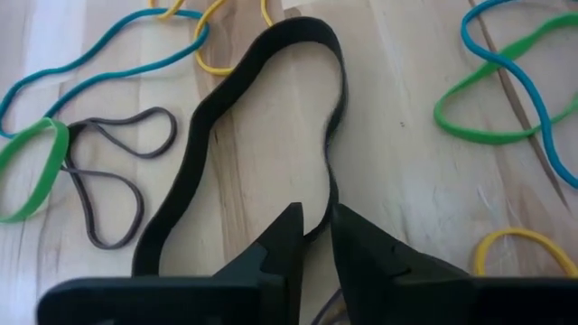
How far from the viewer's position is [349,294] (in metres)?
0.084

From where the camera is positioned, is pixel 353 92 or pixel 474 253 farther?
pixel 353 92

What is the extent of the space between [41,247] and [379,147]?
17.5 cm

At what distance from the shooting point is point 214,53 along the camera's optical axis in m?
0.159

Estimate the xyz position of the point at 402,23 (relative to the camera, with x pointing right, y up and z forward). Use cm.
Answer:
(5.3, 6.8, 13.9)

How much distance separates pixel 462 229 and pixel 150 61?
17.9cm

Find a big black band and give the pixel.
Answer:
[257,126]

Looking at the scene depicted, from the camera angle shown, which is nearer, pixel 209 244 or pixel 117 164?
pixel 209 244

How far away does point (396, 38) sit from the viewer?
13.7 cm

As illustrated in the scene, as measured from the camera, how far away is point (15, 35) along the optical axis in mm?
205

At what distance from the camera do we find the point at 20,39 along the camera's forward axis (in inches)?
8.00

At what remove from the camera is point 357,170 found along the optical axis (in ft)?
0.404

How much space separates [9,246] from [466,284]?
0.209m

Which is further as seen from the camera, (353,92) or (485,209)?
(353,92)

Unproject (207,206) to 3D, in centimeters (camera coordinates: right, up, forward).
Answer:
(-3.9, -1.9, 13.4)

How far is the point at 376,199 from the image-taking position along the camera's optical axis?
0.118 meters

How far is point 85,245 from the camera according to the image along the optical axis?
14.3 cm
